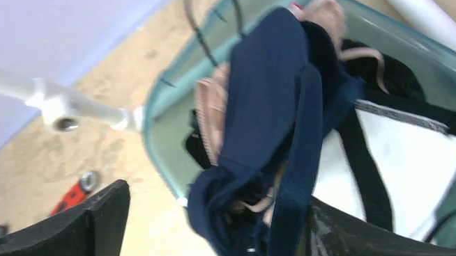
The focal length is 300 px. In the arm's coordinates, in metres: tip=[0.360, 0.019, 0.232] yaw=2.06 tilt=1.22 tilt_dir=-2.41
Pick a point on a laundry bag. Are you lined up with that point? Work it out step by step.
Laundry bag: at (434, 167)
Spot straight below the gripper: (315, 209)
Offset right in the picture: about 0.107 m
Offset up in the picture: about 0.025 m
Picture right, in the arm's axes = (cos(yaw), sin(yaw)) = (cos(2.06), sin(2.06)) = (-0.470, 0.883)
Picture up, in the arm's axes = (-sin(yaw), cos(yaw)) = (-0.883, -0.470)
Move = offset right * picture right + offset up * picture up = 0.107 * (-0.470, 0.883) + 0.025 * (-0.883, -0.470) = (-0.072, 0.083) m
Goal = tip + move = (0.360, 0.019) + (-0.072, 0.083) = (0.288, 0.102) m
Distance to move = sqrt((-0.072)^2 + 0.083^2) = 0.110 m
Lined up (within 0.02 m)? 0.110 >= 0.02, so no
